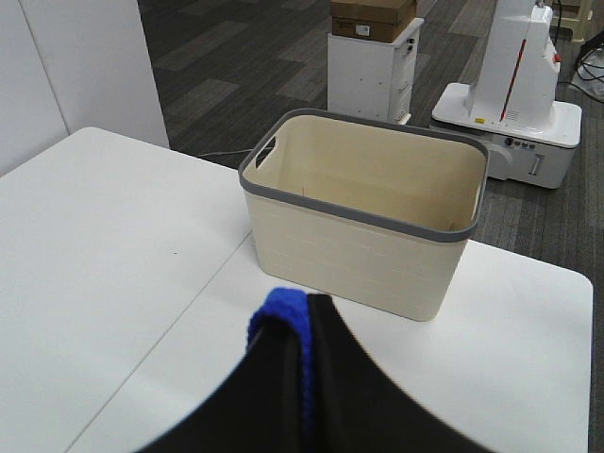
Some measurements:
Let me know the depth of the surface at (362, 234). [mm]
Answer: Approximately 654 millimetres.
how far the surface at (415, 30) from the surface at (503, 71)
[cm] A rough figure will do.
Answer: Approximately 45 centimetres.
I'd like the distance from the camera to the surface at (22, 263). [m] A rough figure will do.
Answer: Approximately 0.85 metres.
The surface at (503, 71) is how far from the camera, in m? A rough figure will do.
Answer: Approximately 2.08 metres.
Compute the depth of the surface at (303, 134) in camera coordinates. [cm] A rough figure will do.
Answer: Approximately 87 centimetres.
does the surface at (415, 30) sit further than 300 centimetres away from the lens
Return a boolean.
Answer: False
